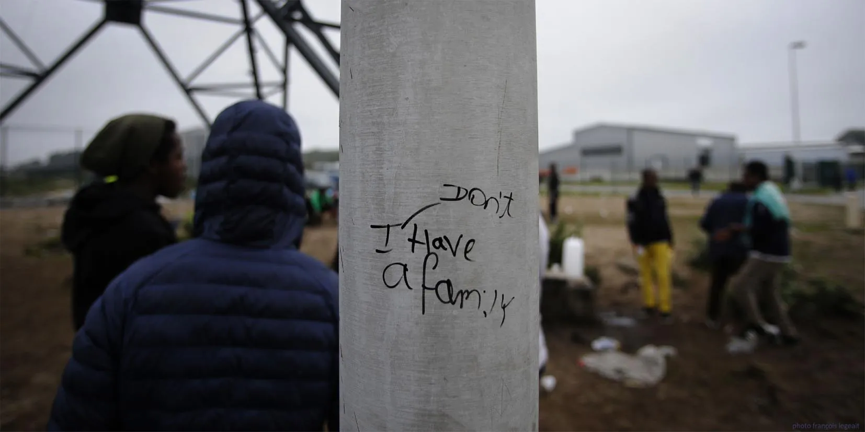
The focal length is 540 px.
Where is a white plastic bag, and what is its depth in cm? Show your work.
Location: (630, 364)
Edge pixels: (583, 365), (666, 364)
Size in pixels = √((666 − 583)² + (365 − 364)²) = 83 px
Physical size ≈ 74.3 cm
Distance from the camera = focal length × physical size ÷ size in pixels = 540 × 74.3 ÷ 83 = 483.4 cm
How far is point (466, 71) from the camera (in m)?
1.556
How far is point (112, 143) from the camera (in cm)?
262.2
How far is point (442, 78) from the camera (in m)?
1.550
